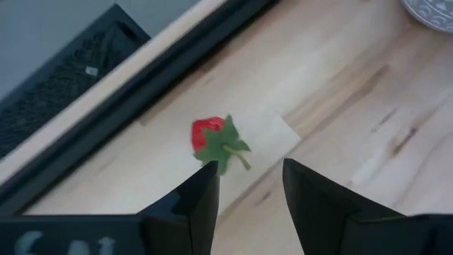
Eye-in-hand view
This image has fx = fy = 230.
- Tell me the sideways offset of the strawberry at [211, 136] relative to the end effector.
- Left by 0.9 inches.
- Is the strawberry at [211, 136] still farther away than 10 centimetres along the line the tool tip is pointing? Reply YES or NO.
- NO.
